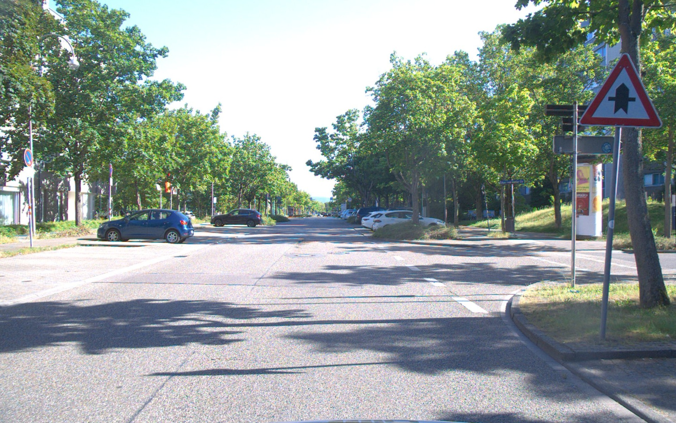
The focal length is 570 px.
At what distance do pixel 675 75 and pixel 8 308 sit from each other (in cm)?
2374

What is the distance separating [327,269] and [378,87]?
65.2ft

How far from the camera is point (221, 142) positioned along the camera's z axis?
45.3 m

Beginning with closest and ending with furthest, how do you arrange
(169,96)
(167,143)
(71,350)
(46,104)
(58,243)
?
1. (71,350)
2. (46,104)
3. (58,243)
4. (169,96)
5. (167,143)

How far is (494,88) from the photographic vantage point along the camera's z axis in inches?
1652

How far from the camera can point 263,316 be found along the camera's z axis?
8058 millimetres

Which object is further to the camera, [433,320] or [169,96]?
[169,96]

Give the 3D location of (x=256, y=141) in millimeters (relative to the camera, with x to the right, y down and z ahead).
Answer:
(-11861, -8640, 77637)

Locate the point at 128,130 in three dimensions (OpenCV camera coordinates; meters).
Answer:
(-9.71, -3.32, 25.71)

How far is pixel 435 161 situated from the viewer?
34155 millimetres

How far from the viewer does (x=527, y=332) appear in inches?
282

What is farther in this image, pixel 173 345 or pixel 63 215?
pixel 63 215

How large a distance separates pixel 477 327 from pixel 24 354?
5.38 meters

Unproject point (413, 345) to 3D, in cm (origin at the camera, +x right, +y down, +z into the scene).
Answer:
(80, 149, 650)

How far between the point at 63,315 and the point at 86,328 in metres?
1.27

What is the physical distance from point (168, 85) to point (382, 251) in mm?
14463

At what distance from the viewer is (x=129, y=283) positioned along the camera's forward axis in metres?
11.9

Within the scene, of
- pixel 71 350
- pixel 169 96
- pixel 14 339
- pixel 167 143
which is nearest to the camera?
pixel 71 350

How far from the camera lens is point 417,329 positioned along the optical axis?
7.43 m

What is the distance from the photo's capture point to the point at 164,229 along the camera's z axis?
2437cm

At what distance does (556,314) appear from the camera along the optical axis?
7.78 m

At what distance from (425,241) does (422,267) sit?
11.8 metres

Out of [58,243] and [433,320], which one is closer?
[433,320]
